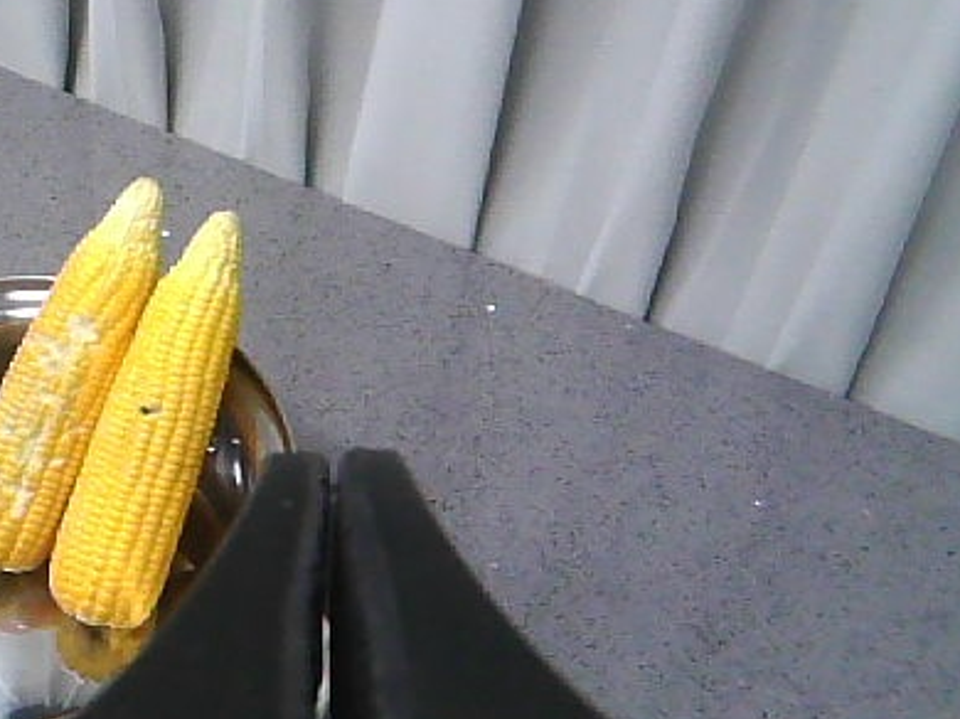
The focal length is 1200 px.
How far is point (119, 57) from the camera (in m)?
0.882
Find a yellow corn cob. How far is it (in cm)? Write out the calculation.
Location: (28, 449)
Endpoints: (16, 354), (108, 390)
Apparent span = sqrt((108 - 16)**2 + (390 - 354)**2) = 99 px
Actual span ~ 4.4 cm
Distance = focal length * actual span / apparent span = 1200 * 4.4 / 99 = 53.3 cm
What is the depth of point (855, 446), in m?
0.721
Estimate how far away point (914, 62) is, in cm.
62.4
